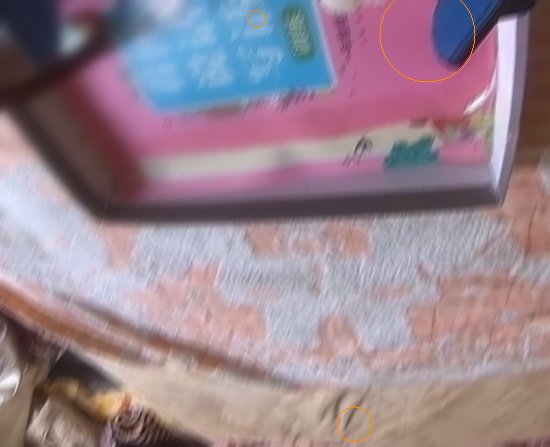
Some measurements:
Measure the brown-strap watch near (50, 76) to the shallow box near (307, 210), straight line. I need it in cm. about 18.4 cm
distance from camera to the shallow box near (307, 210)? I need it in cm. about 30.9 cm
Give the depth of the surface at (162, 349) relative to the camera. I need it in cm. about 65.2 cm
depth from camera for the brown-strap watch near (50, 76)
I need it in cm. about 22.6 cm
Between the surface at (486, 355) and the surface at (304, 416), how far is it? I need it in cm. about 50.2 cm
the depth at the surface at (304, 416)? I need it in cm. about 93.3 cm
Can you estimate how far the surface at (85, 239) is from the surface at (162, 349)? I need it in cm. about 26.6 cm
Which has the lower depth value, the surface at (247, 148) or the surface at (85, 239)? the surface at (247, 148)
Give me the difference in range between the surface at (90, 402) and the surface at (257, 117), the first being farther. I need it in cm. about 124.1 cm
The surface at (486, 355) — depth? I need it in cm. about 54.7 cm
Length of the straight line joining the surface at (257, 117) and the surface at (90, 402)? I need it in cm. about 159.4 cm
